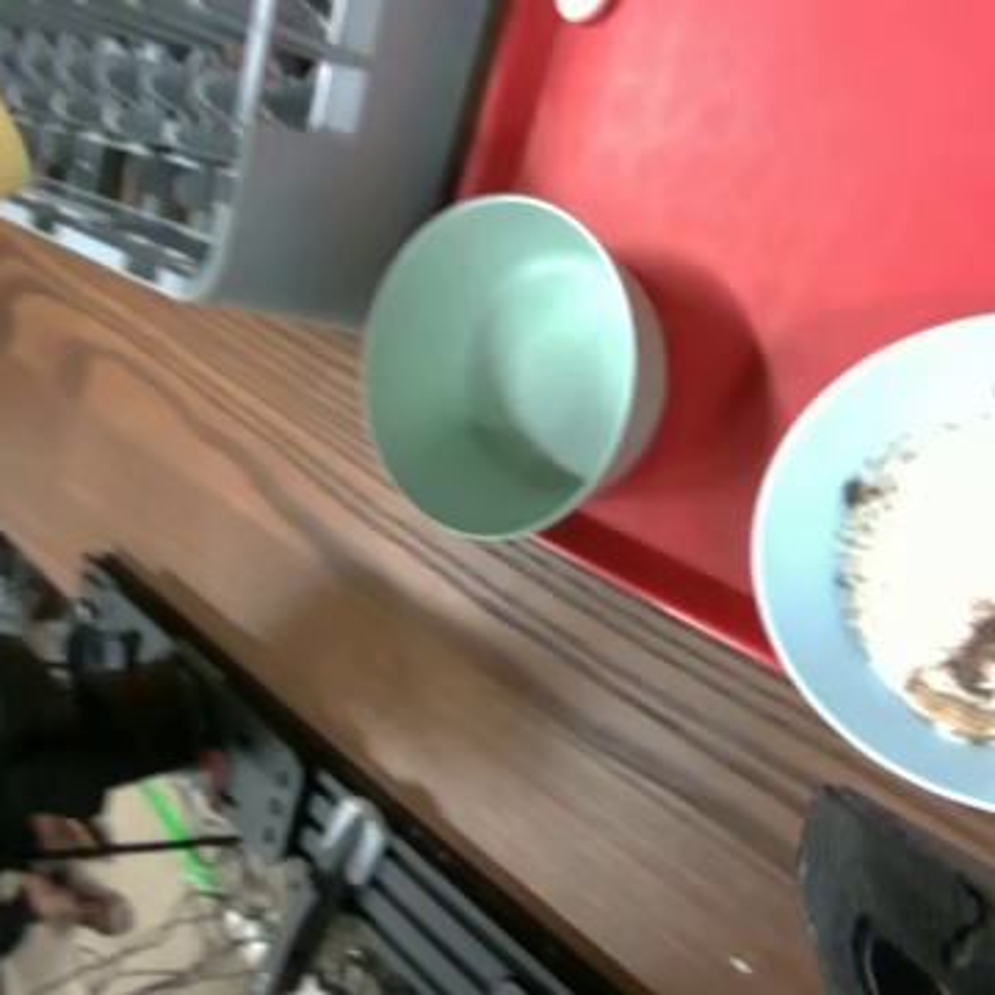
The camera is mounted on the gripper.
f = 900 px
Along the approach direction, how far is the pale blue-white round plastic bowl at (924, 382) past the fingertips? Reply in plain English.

I'd say 166 millimeters.

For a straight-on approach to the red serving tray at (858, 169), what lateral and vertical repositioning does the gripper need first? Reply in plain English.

About 147 millimeters right and 49 millimeters up.

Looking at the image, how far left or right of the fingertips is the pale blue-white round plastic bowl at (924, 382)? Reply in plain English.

It comes to 153 millimeters right.

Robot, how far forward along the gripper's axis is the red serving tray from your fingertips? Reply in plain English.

Approximately 216 millimeters.

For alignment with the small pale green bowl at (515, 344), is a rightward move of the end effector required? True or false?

True.

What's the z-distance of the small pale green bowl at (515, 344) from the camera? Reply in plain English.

The camera is 359 millimeters from the small pale green bowl at (515, 344).

